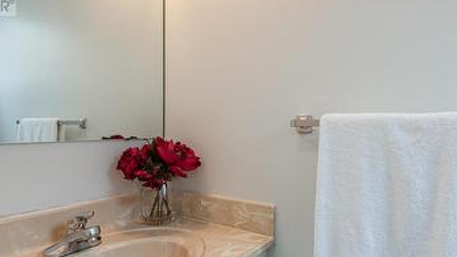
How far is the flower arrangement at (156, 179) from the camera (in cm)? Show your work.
Edge pixels: (129, 147), (169, 220)
Physical size ≈ 28.9 cm
Size in the image = √((169 - 129)² + (220 - 147)²) = 83 px
Focal length ≈ 290 px
Depth = focal length × physical size / size in the image = 290 × 28.9 / 83 = 101.0 cm
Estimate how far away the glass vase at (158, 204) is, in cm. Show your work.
Edge pixels: (162, 184), (162, 224)
Physical size ≈ 15.1 cm
Size in the image = 224 - 184 = 40 px
Depth = focal length × physical size / size in the image = 290 × 15.1 / 40 = 109.5 cm
